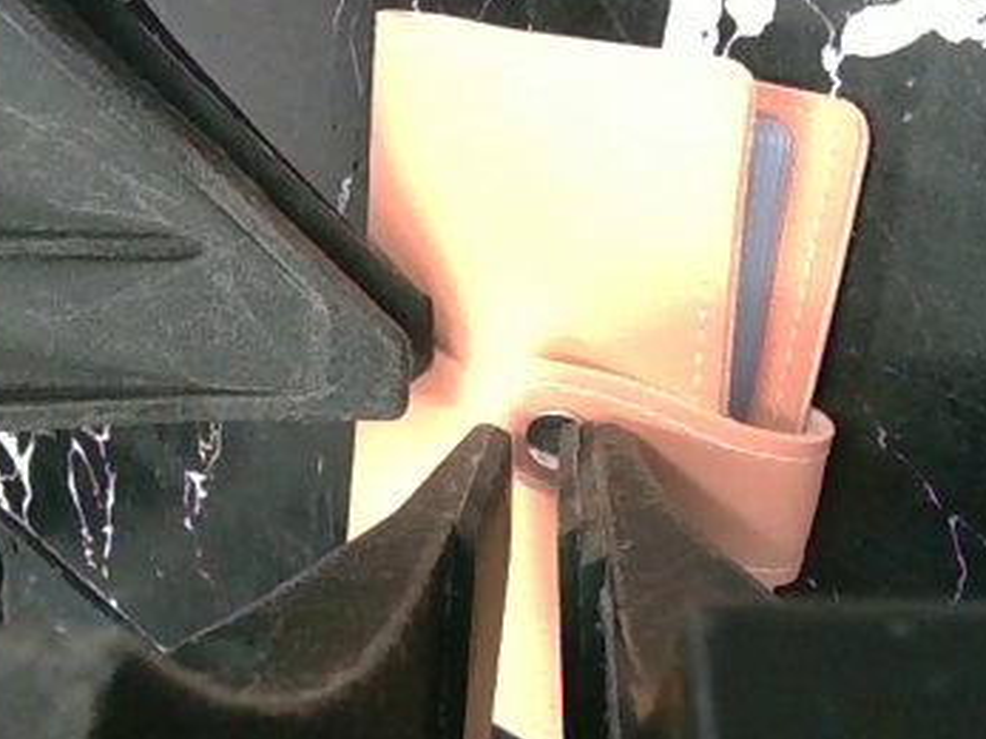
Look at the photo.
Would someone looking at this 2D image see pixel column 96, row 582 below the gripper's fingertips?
Yes.
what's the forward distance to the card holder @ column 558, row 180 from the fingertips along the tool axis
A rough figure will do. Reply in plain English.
Approximately 31mm.
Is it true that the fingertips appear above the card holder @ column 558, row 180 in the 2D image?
No.
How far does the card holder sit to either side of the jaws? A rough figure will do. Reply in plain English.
It's 3mm right.
